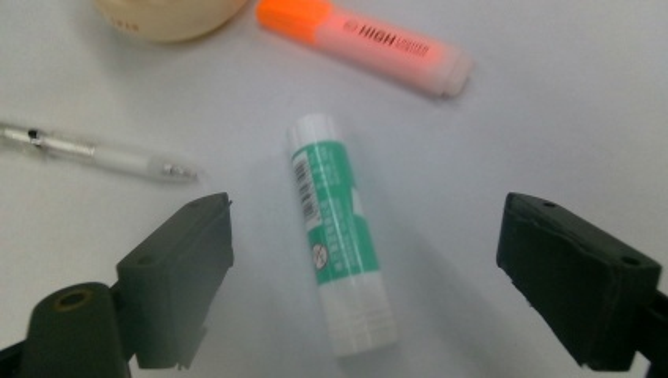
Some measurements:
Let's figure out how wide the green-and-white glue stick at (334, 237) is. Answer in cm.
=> 2.5 centimeters.
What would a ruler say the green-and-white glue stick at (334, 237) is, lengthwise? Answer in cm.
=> 9.5 centimeters.
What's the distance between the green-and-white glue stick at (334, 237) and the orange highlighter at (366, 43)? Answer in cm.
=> 10.2 centimeters.
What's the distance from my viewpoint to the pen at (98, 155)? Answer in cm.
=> 17.5 centimeters.
